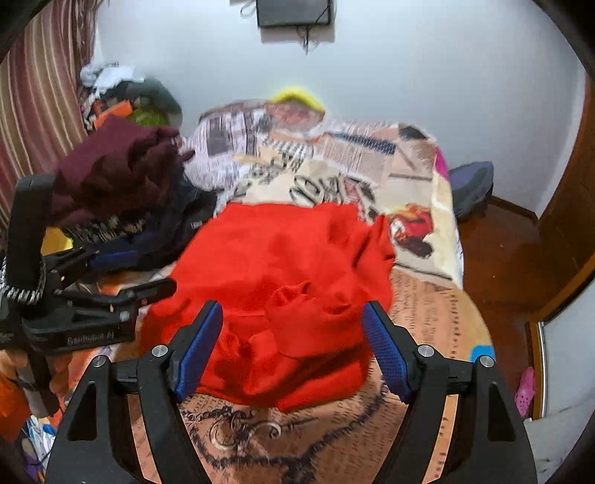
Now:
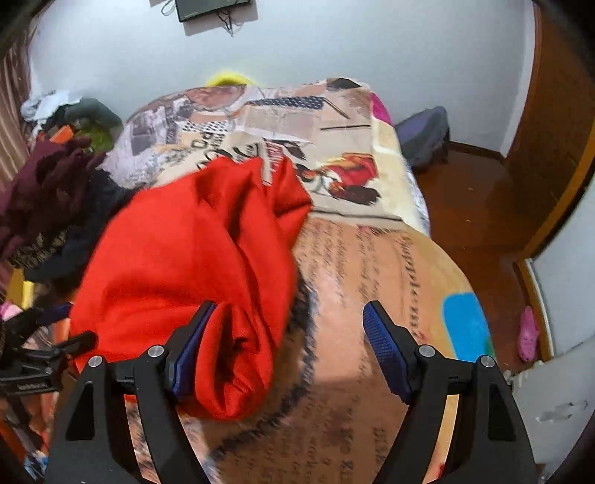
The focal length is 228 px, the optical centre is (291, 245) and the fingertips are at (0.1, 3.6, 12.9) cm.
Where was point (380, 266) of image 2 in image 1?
[437, 316]
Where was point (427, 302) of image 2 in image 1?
[462, 348]
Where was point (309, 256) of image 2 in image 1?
[393, 301]
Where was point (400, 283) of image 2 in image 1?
[448, 331]
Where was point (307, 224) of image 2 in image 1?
[391, 274]
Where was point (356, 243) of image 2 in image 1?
[424, 296]
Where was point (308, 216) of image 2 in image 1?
[392, 268]
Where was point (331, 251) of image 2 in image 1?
[408, 300]
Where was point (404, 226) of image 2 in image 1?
[452, 284]
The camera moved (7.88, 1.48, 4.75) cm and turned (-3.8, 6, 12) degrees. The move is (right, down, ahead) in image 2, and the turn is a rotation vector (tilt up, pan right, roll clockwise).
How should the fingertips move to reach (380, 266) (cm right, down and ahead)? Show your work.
Match in image 1: (437, 316)
Lens distortion: too large to triangulate
Depth ≈ 18.5 cm
Right of the camera ≈ 7.7 cm
Down from the camera ≈ 1.7 cm
From the fingertips = (right, down, depth) − fingertips = (7.7, 1.7, 18.5) − (0.1, 3.6, 12.9) = (7.6, -1.9, 5.6) cm
Would closing now pinch that exact spot? no
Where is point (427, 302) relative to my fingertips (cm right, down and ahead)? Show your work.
Match in image 1: (462, 348)
Lens distortion: too large to triangulate
Depth ≈ 17.2 cm
Right of the camera ≈ 12.1 cm
Down from the camera ≈ 5.1 cm
From the fingertips = (right, down, depth) − fingertips = (12.1, 5.1, 17.2) − (0.1, 3.6, 12.9) = (12.0, 1.5, 4.3) cm
Would closing now pinch that exact spot? no
